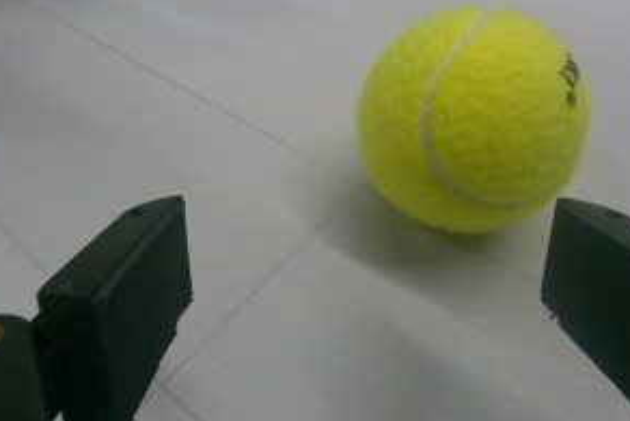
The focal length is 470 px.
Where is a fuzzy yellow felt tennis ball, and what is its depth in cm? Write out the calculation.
Pixel: (475, 121)
Opposite edges: (390, 202), (555, 38)
Apparent span = sqrt((555 - 390)**2 + (202 - 38)**2) = 233 px
Actual span ~ 6.2 cm
Distance from the camera = focal length * actual span / apparent span = 470 * 6.2 / 233 = 12.5 cm
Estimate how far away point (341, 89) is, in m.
0.21
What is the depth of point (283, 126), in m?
0.20
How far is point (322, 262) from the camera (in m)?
0.15
